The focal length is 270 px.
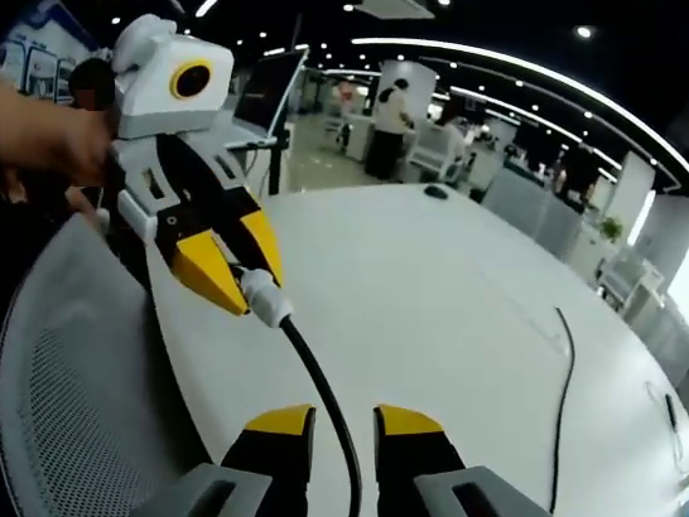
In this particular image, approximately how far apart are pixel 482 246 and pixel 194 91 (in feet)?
2.500

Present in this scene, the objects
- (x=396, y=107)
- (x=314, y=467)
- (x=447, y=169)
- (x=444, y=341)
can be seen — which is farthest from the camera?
(x=396, y=107)

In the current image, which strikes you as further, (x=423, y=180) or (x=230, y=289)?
(x=423, y=180)

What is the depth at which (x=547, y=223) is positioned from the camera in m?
0.891

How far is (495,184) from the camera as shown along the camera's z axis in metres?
1.069

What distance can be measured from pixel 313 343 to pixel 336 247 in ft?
0.773

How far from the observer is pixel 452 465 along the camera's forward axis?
0.177ft

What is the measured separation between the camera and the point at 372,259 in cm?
51.2

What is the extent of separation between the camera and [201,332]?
0.290 m

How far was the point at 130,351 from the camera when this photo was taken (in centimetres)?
22.0

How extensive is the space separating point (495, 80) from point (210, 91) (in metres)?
6.487

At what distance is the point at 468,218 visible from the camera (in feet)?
2.859

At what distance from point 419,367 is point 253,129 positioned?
0.656 m

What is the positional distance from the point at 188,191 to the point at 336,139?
15.651ft

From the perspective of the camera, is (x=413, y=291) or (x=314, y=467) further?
(x=413, y=291)

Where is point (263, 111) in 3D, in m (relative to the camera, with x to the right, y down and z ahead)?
(-0.200, -0.376, 0.580)

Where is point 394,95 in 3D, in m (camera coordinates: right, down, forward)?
(0.678, -2.194, 3.045)

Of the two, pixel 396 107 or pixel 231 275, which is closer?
pixel 231 275

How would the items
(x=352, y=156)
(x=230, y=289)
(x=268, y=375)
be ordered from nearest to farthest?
(x=230, y=289)
(x=268, y=375)
(x=352, y=156)

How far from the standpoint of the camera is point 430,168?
278.9 centimetres

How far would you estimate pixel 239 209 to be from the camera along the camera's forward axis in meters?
0.148

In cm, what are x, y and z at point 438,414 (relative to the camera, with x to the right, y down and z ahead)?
(11.5, 18.3, 26.4)

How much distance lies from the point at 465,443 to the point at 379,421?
0.249 m
